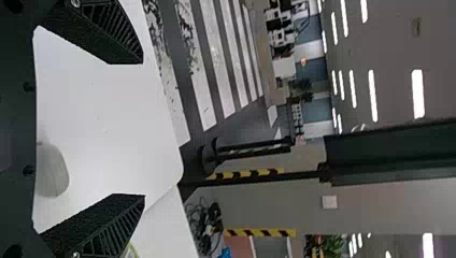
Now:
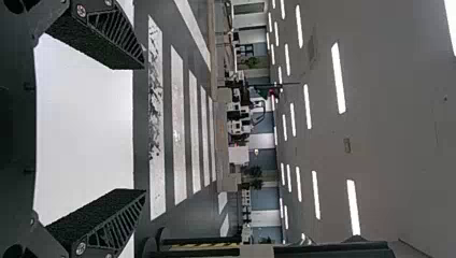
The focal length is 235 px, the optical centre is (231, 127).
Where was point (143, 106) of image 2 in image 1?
[172, 19]
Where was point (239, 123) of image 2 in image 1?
[281, 32]
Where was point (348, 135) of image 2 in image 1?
[418, 16]
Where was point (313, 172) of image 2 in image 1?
[370, 72]
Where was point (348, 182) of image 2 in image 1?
[414, 73]
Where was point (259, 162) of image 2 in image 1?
[308, 75]
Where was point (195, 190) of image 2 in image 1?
[242, 105]
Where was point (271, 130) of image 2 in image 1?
[319, 36]
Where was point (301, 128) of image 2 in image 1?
[355, 24]
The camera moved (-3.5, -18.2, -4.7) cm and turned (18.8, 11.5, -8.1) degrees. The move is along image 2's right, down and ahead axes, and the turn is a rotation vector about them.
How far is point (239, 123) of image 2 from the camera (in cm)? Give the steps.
In image 1: (281, 32)
Lens distortion: small
With the camera's turn undone = (281, 32) rotated by (-18.8, -11.5, 8.1) degrees = (238, 119)
Shift in y = 119 - 123 = -4 px, too small to triangulate
Depth ≈ 944.1 cm
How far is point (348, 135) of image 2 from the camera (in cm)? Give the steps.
In image 1: (418, 16)
Lens distortion: small
With the camera's turn undone = (418, 16) rotated by (-18.8, -11.5, 8.1) degrees = (347, 127)
Shift in y = 127 - 135 = -8 px, too small to triangulate
Depth ≈ 393.7 cm
